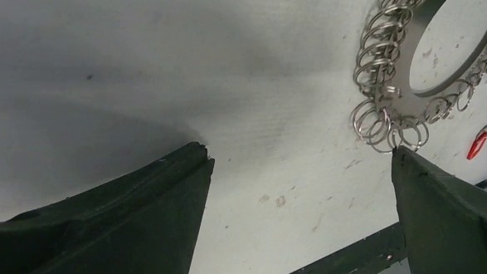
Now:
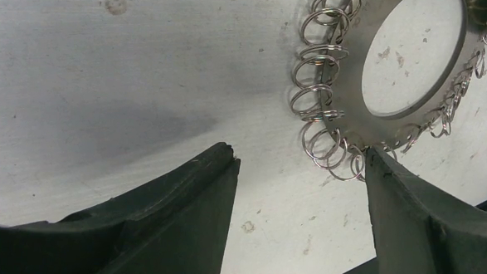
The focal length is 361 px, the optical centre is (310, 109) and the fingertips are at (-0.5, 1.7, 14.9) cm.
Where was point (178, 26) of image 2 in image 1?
[293, 5]
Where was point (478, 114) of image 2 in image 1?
[471, 117]
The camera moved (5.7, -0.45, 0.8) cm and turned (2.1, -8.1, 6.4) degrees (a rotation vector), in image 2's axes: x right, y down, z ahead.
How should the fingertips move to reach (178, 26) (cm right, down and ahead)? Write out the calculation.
Same point in image 1: (293, 5)
Lens distortion: small
Without the rotation = (293, 5) rotated by (-2.1, 8.1, -6.4) degrees = (333, 19)
Disparity in x = 333 - 178 = 155 px
Pixels from centre = 333 - 310 = 23 px
Depth = (focal length * move right - pixels from centre * move ahead) / disparity = (361 * 5.7 - 23 * 0.8) / 155 = (2057.7 - 18.4) / 155 = 2039.3 / 155 = 13.2 cm
Right of the camera = (x - centre x) * depth / focal length = (178 - 310) * 13.2 / 361 = -4.8 cm
Down from the camera = (y - centre y) * depth / focal length = (26 - 109) * 13.2 / 361 = -3.0 cm
From the fingertips = (right, down, depth) - fingertips = (-4.8, -3.0, 13.2) - (-0.5, 1.7, 14.9) = (-4.3, -4.7, -1.7) cm
Would closing now pinch that exact spot? no
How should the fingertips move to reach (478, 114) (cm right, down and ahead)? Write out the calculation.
Same point in image 1: (471, 117)
Lens distortion: small
Without the rotation = (471, 117) rotated by (-2.1, 8.1, -6.4) degrees = (537, 109)
Disparity in x = 537 - 478 = 59 px
Pixels from centre = 537 - 310 = 227 px
Depth = (focal length * move right - pixels from centre * move ahead) / disparity = (361 * 5.7 - 227 * 0.8) / 59 = (2057.7 - 181.6) / 59 = 1876.1 / 59 = 31.8 cm
Right of the camera = (x - centre x) * depth / focal length = (478 - 310) * 31.8 / 361 = 14.8 cm
Down from the camera = (y - centre y) * depth / focal length = (114 - 109) * 31.8 / 361 = 0.4 cm
From the fingertips = (right, down, depth) - fingertips = (14.8, 0.4, 31.8) - (-0.5, 1.7, 14.9) = (15.3, -1.3, 16.9) cm
Would closing now pinch that exact spot? no
